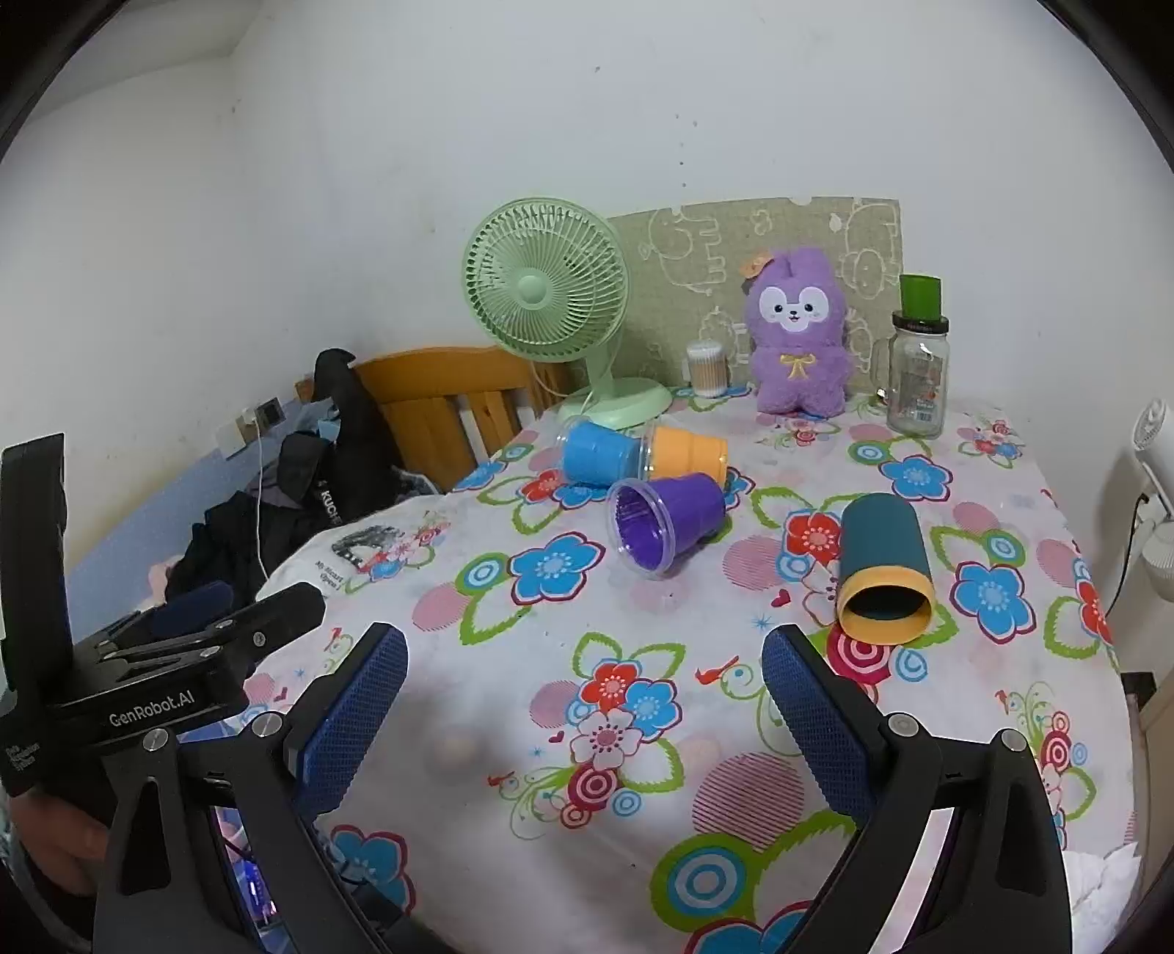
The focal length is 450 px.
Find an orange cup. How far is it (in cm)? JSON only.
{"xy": [687, 452], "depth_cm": 40.4}
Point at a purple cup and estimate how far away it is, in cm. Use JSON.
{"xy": [664, 525], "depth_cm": 31.5}
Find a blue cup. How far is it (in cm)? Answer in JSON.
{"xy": [599, 454], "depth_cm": 45.5}
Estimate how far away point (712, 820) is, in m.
0.18
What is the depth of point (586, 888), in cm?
16.5
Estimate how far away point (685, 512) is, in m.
0.33
